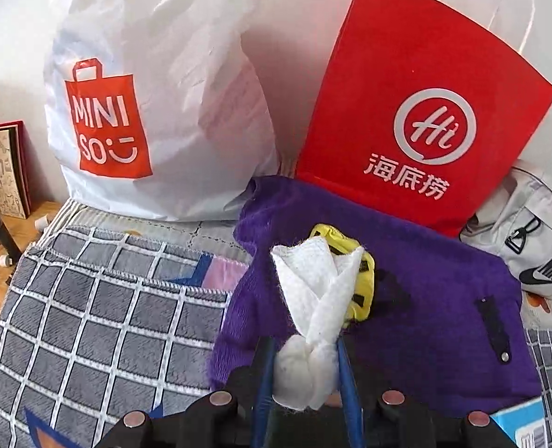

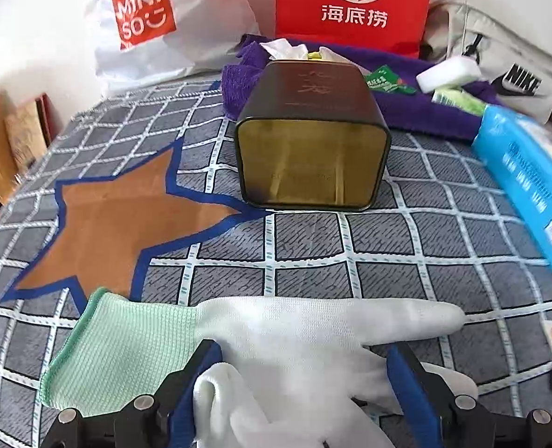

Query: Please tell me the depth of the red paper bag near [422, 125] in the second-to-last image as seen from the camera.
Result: 9.3 inches, roughly.
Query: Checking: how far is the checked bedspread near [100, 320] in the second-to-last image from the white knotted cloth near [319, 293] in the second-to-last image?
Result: Close to 7.8 inches.
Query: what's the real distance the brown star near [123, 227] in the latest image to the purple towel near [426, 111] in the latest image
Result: About 10.5 inches apart.
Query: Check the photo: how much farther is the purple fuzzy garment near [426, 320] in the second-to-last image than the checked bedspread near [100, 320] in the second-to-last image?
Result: Roughly 2.3 inches farther from the camera.
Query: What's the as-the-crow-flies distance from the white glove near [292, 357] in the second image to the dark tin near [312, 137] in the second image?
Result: Around 4.1 inches.
